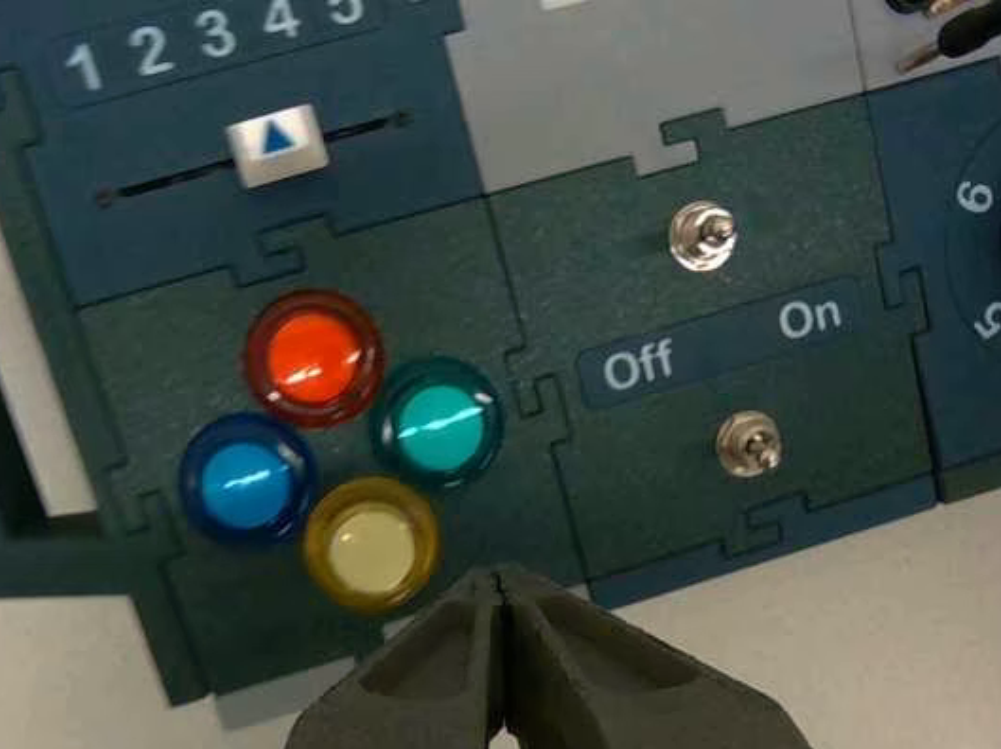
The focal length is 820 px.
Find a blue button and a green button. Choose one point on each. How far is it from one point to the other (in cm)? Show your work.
Blue button: pixel (246, 483), depth ≈ 18.8 cm
Green button: pixel (441, 415), depth ≈ 19.1 cm
Offset across the image ≈ 4.7 cm
Depth offset = 19.1 - 18.8 = 0.3 cm
Total distance = √(offset across the image² + depth offset²) = √(4.7² + 0.3²) = 4.7 cm
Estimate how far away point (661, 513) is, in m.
0.210
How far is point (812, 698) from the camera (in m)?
0.319
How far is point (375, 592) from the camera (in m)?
0.195
